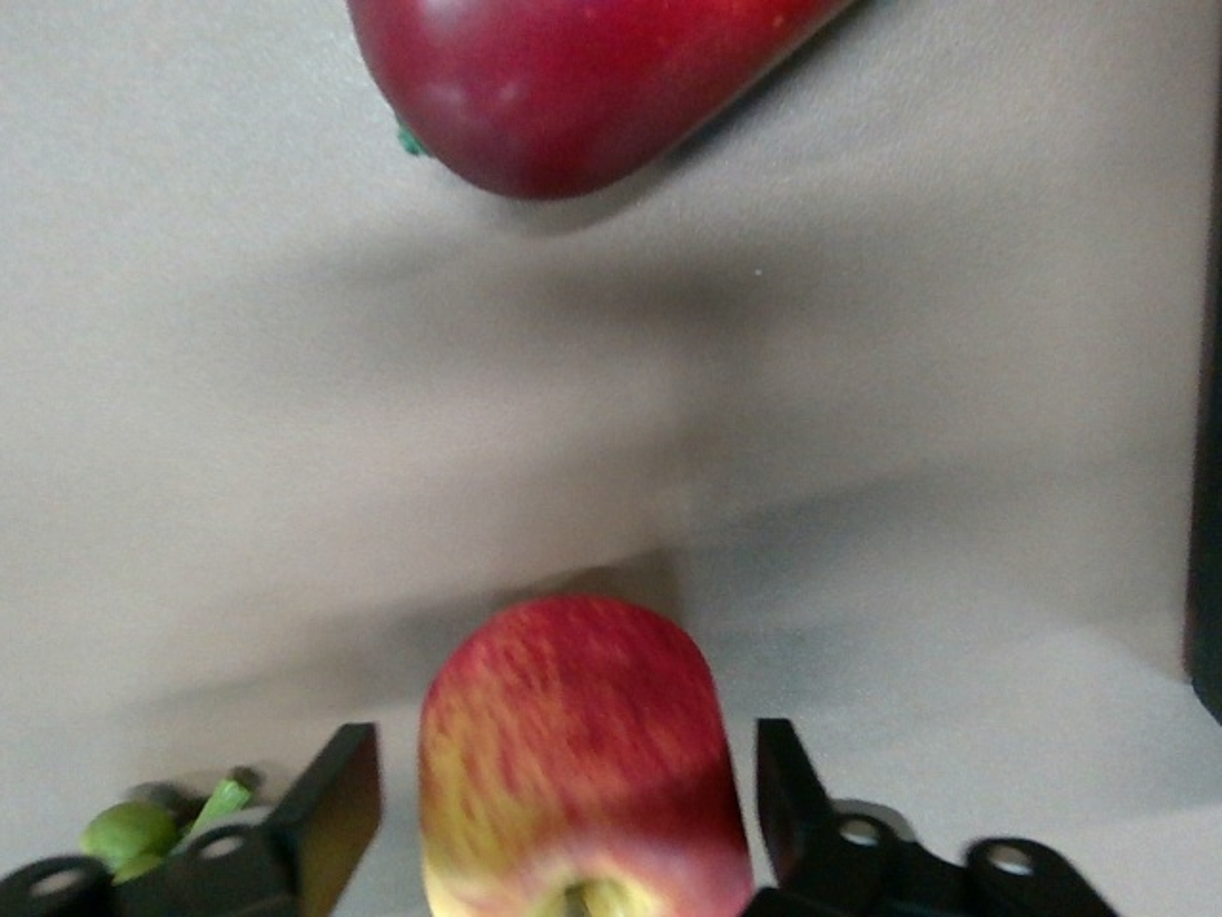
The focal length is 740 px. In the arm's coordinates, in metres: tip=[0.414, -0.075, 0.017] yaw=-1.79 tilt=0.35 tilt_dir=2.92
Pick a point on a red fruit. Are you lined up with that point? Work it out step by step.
Red fruit: at (579, 774)
Spot straight below the gripper: (570, 746)
Offset right in the picture ~ 0.004 m
Offset up in the picture ~ 0.025 m, ignoring height (the point only appears below the landing spot because of the viewpoint)
Picture right, in the arm's axes = (cos(yaw), sin(yaw)) = (cos(-1.79), sin(-1.79)) = (-0.217, -0.976)
Picture up, in the arm's axes = (-sin(yaw), cos(yaw)) = (0.976, -0.217)
Move = offset right * picture right + offset up * picture up = 0.004 * (-0.217, -0.976) + 0.025 * (0.976, -0.217) = (0.024, -0.009) m
Target = tip + move = (0.414, -0.075) + (0.024, -0.009) = (0.438, -0.084) m
Distance to move = sqrt(0.024**2 + (-0.009)**2) = 0.026 m
Lined up (within 0.02 m)? 0.026 >= 0.02, so no
